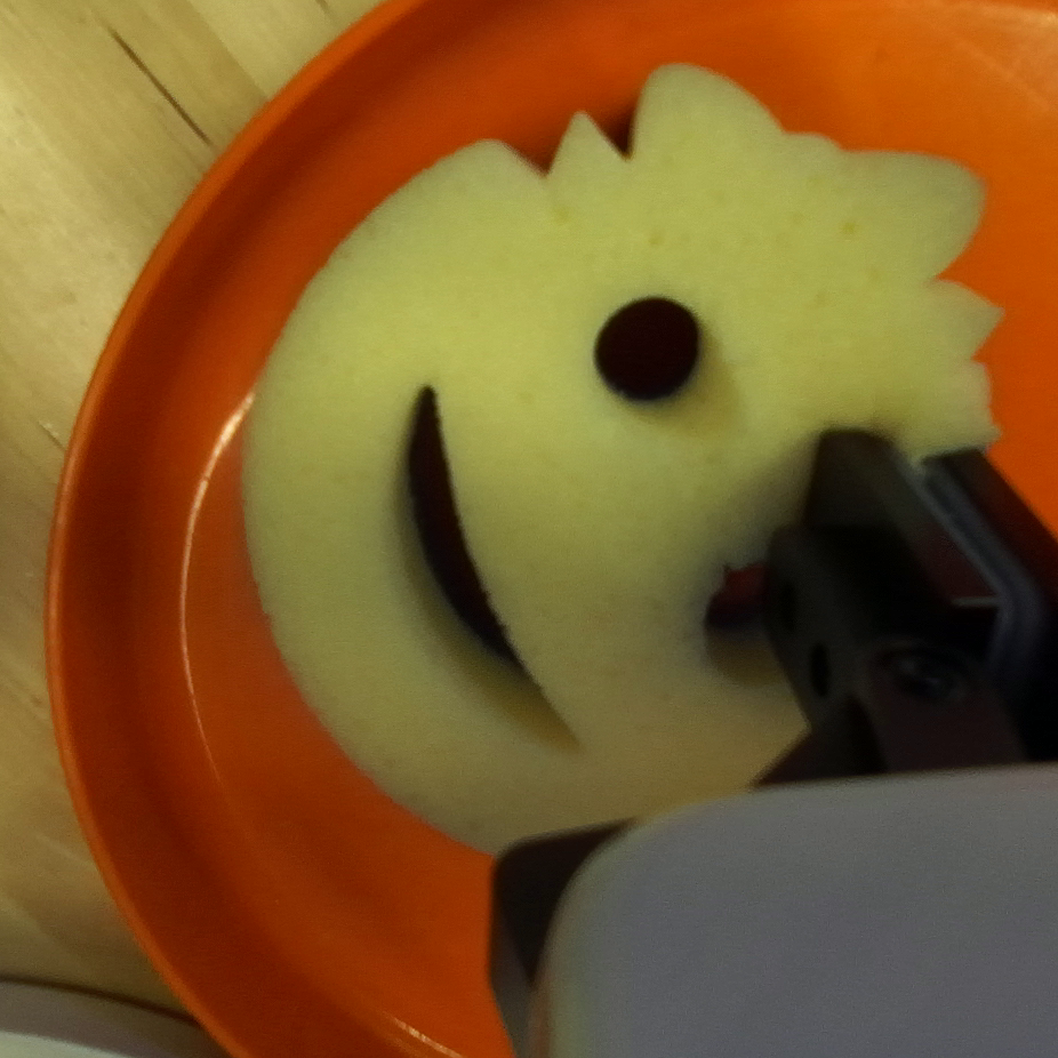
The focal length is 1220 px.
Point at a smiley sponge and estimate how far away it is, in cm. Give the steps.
Position in the image: (583, 343)
Edges: (375, 782), (799, 134)
Apparent span = √((799 - 375)² + (782 - 134)²) = 774 px
Actual span ≈ 10.3 cm
Depth = focal length × actual span / apparent span = 1220 × 10.3 / 774 = 16.2 cm
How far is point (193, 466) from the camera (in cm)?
20.1
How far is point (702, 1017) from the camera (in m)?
0.07
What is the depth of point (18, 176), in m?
0.19
